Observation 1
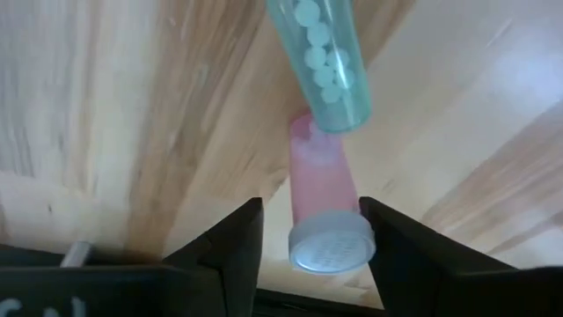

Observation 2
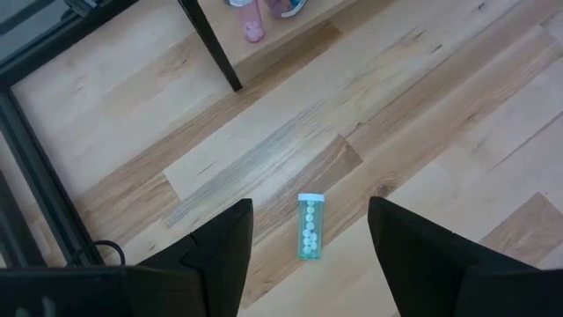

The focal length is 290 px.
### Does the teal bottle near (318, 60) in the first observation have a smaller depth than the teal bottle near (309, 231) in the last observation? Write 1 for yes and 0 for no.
1

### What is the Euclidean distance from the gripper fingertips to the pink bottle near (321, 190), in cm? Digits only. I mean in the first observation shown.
1.9

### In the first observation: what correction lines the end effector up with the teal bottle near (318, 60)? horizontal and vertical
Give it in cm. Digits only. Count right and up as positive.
(+0.1, +5.4)

